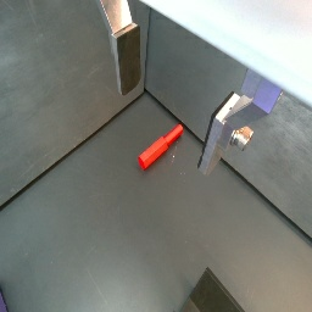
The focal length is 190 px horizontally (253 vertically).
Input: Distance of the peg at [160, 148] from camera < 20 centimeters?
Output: no
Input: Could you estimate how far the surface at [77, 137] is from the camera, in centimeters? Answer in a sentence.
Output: The z-distance from the camera to the surface at [77, 137] is 36.2 centimeters.
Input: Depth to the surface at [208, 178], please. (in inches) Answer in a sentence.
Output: The camera is separated from the surface at [208, 178] by 13.4 inches.
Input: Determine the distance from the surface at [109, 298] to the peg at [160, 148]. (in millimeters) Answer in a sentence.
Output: The direct distance between the surface at [109, 298] and the peg at [160, 148] works out to 193 millimeters.
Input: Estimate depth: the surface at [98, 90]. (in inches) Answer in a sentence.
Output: Relative to the camera, the surface at [98, 90] sits at a depth of 14.9 inches.
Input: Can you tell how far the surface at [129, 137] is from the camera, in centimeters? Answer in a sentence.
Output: The range from the camera to the surface at [129, 137] is 38.2 centimeters.
